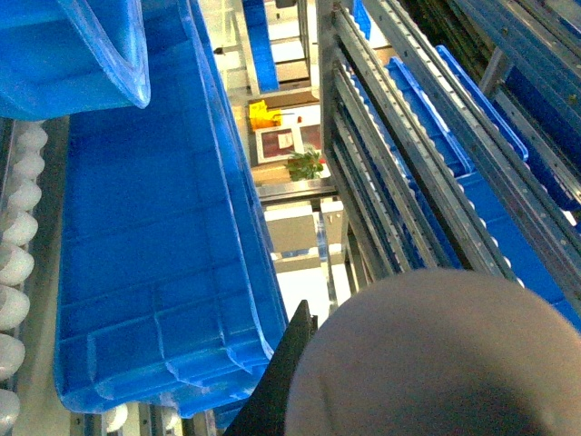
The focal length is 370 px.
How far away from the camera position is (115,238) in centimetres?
32.0

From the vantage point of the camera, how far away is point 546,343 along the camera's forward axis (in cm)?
6.2

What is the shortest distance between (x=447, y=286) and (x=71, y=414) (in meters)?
0.378

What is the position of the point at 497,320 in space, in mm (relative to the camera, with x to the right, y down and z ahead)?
(35, 17, 65)

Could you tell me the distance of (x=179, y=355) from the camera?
0.271 meters

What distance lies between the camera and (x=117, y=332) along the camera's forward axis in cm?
27.8

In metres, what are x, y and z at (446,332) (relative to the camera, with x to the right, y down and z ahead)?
(0.026, 0.019, 0.065)

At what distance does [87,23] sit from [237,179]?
1.981 feet

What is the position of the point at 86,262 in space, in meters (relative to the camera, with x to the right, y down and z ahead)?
(-0.181, 0.029, 0.308)

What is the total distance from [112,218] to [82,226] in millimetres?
27

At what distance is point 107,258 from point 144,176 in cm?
8.9

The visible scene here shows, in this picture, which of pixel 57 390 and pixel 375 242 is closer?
pixel 57 390

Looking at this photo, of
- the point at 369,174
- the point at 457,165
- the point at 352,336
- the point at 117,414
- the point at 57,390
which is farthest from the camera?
the point at 369,174

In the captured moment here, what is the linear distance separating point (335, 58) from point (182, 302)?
0.932 m

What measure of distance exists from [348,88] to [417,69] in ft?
1.508

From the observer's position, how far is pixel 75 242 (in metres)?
0.318

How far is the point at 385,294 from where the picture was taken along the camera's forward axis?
0.074 metres

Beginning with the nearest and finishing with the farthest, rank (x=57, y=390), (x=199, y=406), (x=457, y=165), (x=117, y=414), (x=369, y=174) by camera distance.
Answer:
(x=57, y=390) → (x=117, y=414) → (x=199, y=406) → (x=457, y=165) → (x=369, y=174)

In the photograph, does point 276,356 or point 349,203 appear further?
point 349,203

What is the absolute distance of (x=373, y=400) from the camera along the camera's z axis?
62mm

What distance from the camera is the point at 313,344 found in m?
0.078

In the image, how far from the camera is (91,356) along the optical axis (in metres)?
0.272

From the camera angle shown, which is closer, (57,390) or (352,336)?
(352,336)
